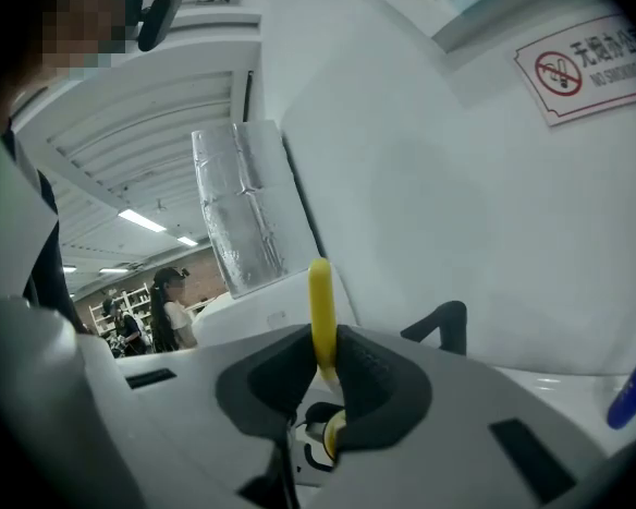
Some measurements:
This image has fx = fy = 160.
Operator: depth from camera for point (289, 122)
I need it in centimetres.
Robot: 58.0
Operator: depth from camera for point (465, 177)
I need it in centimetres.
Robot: 17.9
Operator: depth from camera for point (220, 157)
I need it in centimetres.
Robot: 53.4
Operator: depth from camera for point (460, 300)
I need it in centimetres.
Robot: 24.0
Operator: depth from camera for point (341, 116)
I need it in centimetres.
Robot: 34.5
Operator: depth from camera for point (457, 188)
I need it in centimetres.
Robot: 19.6
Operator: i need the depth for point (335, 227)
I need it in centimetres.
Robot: 53.2
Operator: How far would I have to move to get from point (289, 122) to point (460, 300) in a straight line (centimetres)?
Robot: 82.8
